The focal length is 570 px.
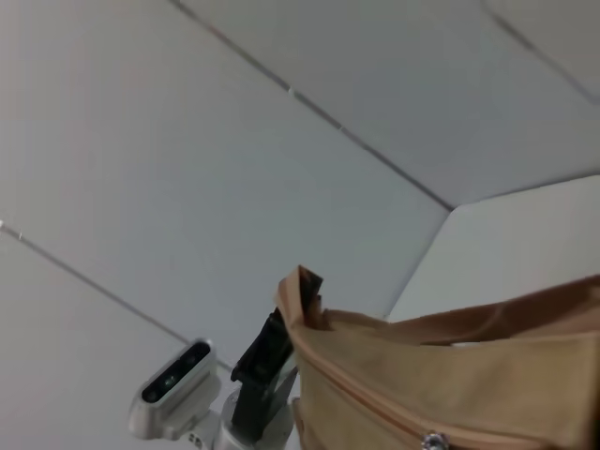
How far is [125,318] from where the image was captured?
2.624 feet

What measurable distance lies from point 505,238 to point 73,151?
0.59 meters

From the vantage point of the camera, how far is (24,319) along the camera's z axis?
76.8 cm

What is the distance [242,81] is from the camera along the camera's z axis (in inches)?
33.36

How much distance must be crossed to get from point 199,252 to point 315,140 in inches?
9.71

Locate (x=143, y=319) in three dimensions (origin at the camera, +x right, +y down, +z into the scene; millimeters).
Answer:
(-229, 131, 807)

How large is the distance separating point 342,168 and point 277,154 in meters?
0.11

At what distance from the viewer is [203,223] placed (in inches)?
32.71

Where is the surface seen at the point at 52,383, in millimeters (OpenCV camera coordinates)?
(-342, 213, 774)

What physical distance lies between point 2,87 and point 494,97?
0.64 meters

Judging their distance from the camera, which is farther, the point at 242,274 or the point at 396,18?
the point at 242,274

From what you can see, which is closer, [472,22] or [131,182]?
[472,22]

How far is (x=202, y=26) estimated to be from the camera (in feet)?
2.73

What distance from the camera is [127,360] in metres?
0.80

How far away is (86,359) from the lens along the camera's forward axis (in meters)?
0.79

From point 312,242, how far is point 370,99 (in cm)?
23.0

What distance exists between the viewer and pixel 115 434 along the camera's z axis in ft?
2.60

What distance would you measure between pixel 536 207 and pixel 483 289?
0.393ft

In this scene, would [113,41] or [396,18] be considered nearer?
[396,18]

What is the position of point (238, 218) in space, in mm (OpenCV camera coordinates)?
(-101, -11, 844)

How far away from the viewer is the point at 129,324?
80.1 centimetres
